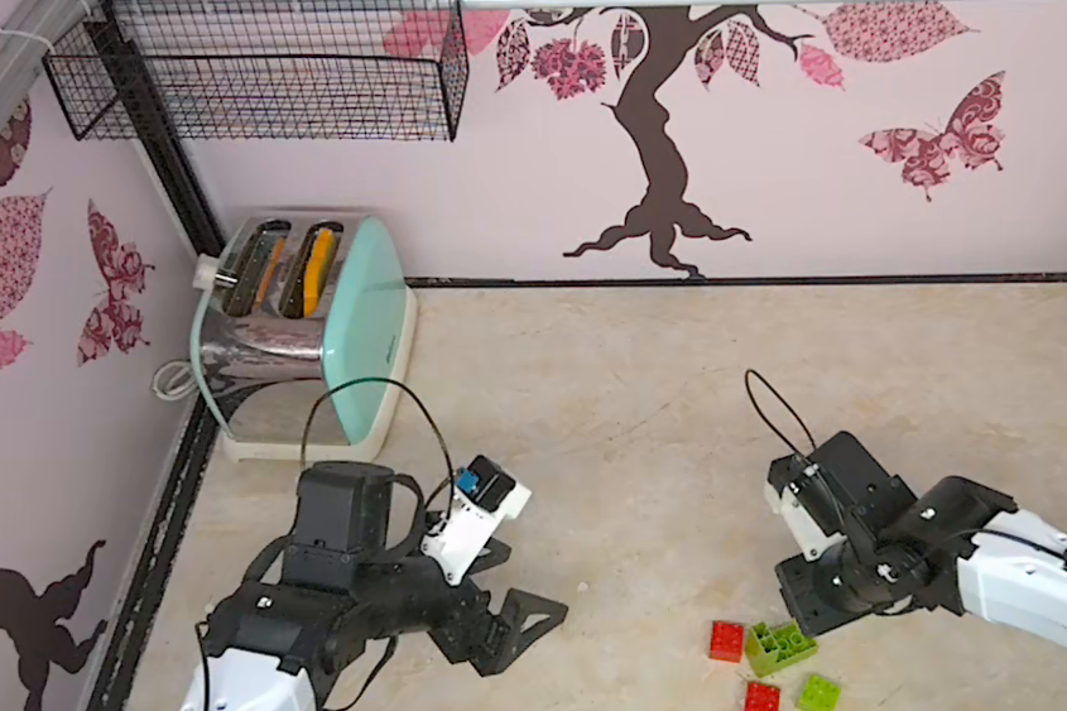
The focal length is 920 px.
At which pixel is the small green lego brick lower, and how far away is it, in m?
(821, 697), 0.866 m
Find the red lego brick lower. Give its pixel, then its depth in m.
(763, 704), 0.859 m
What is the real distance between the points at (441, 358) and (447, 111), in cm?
38.3
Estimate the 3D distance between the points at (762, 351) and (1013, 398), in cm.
31.0
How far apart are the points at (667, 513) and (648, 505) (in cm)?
2.3
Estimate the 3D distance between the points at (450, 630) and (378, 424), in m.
0.41
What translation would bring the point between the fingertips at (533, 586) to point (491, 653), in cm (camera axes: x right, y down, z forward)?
-2.2, 2.8, -9.4
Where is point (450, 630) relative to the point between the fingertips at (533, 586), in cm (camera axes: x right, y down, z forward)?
-5.5, 1.4, -8.4
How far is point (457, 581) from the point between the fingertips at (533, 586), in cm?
10.6
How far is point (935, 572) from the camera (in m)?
0.60
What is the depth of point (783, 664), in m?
0.89
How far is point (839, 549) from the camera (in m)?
0.73
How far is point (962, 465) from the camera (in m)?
1.06
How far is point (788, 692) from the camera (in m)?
0.89
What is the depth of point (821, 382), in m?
1.14
